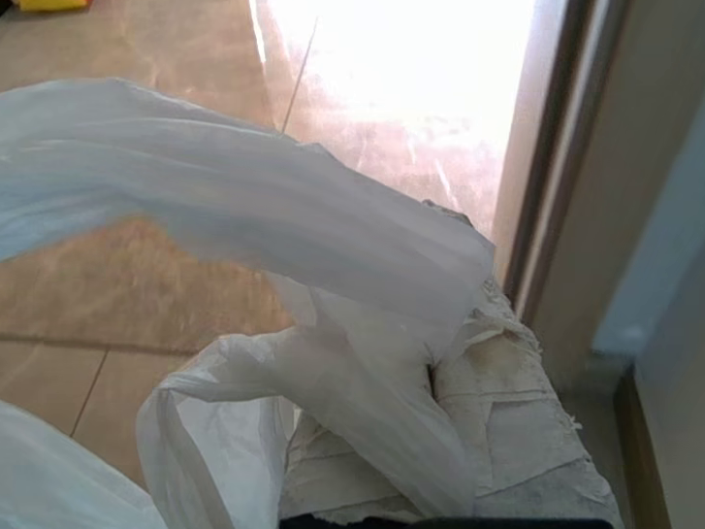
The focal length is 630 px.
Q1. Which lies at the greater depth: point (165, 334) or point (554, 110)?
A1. point (165, 334)

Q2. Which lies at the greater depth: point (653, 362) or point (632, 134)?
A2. point (653, 362)

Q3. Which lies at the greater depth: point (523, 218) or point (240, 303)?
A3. point (240, 303)

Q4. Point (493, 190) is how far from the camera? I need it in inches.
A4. 41.8

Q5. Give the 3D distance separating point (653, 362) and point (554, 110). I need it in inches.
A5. 13.0

